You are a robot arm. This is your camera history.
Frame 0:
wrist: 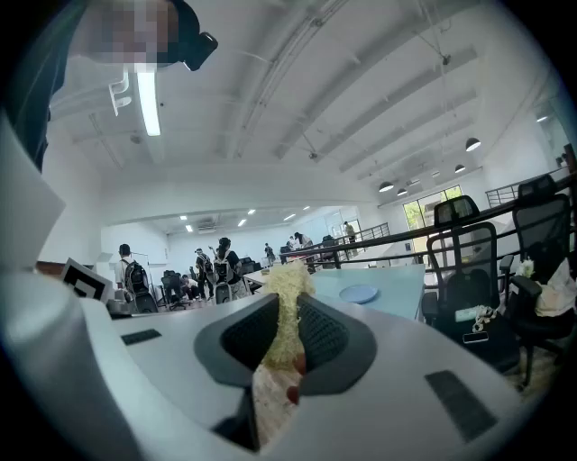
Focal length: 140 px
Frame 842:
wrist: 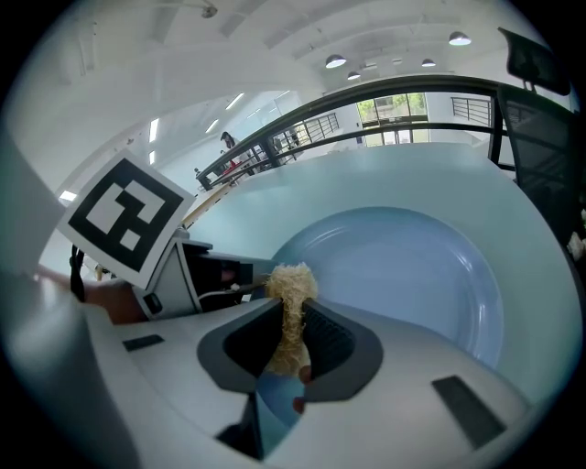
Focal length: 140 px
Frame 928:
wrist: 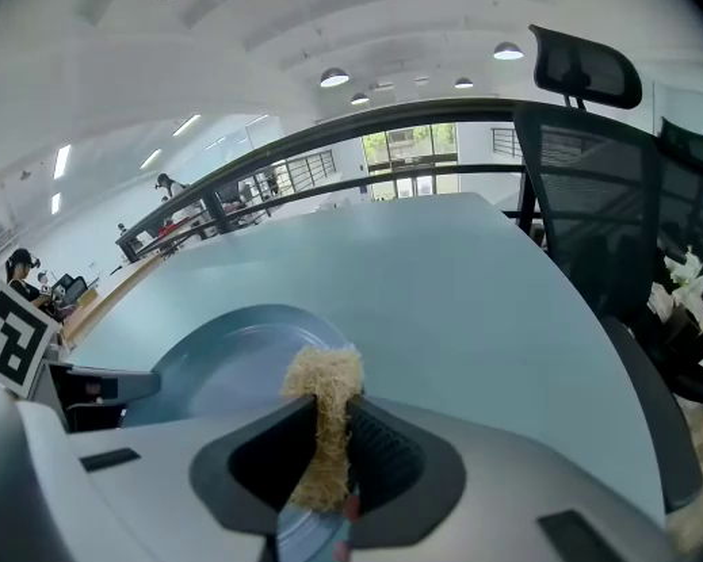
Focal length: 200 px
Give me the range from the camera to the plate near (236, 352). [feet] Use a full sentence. Along the camera's viewing axis, the plate near (236, 352) is 0.7 feet out.
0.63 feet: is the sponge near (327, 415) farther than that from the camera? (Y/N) N
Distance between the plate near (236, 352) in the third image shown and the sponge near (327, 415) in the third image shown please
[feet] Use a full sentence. The sponge near (327, 415) in the third image shown lies at a distance from the plate near (236, 352) in the third image shown of about 0.5 feet.
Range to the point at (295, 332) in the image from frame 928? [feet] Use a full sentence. Seen from the camera, the point at (295, 332) in the image from frame 928 lies at a depth of 0.7 feet.
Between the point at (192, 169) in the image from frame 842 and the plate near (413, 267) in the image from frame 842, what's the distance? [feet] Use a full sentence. Taking depth into account, the point at (192, 169) in the image from frame 842 and the plate near (413, 267) in the image from frame 842 are 21.7 feet apart.
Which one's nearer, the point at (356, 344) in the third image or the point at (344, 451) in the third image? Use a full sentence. Measured from the camera, the closer of the point at (356, 344) in the third image and the point at (344, 451) in the third image is the point at (344, 451) in the third image.
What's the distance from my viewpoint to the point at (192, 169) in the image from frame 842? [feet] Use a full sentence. Relative to the camera, the point at (192, 169) in the image from frame 842 sits at a depth of 15.1 feet.
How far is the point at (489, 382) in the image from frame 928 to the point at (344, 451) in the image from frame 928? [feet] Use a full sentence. The estimated distance from the point at (344, 451) in the image from frame 928 to the point at (489, 382) in the image from frame 928 is 0.4 feet.
